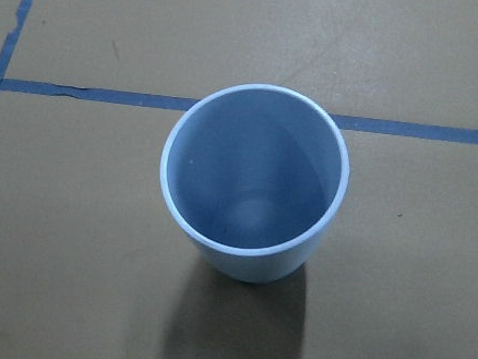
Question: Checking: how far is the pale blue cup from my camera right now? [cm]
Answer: 27.8

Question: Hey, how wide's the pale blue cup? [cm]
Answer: 7.9

